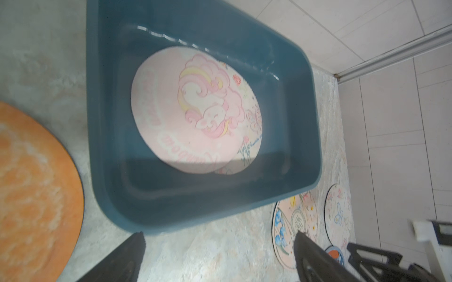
For the jaws to reach the pink unicorn coaster near (193, 110), they need to travel 4 cm to the left, 3 cm up and 16 cm forward.
In the tool frame, the teal storage box near (115, 127) is offset from the fingertips by 12 cm to the left, 2 cm up and 11 cm forward.
